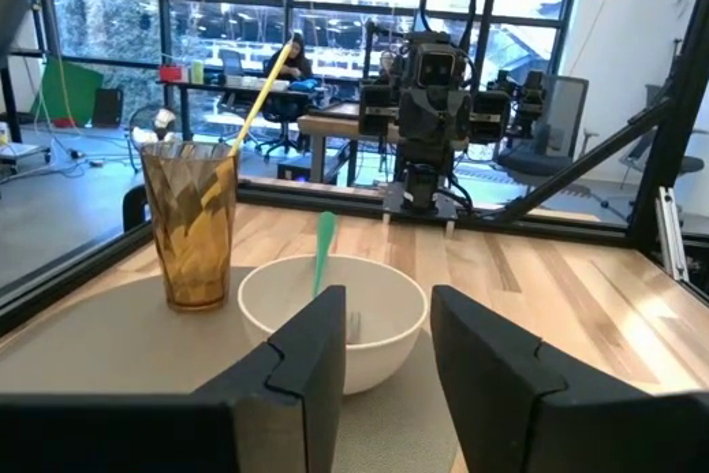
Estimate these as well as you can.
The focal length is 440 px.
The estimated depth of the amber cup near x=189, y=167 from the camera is 38.8 centimeters.
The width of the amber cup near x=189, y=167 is 7.1 centimeters.
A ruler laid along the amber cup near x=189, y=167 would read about 16.5 centimeters.
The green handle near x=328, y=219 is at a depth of 44.4 centimeters.
